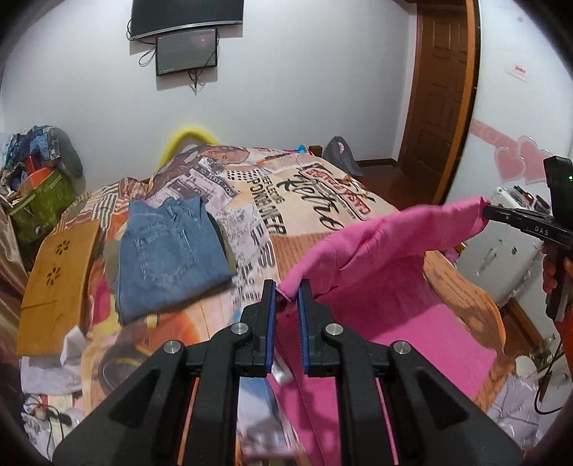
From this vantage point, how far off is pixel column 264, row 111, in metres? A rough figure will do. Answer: 1.44 metres
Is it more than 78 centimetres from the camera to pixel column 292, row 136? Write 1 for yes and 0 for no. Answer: 1
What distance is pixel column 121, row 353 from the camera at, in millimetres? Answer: 222 millimetres
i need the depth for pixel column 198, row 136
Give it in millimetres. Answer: 1325 millimetres
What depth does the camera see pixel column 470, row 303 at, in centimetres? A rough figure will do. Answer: 32 centimetres
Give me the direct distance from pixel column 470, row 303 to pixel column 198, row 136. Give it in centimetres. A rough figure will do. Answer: 162 centimetres
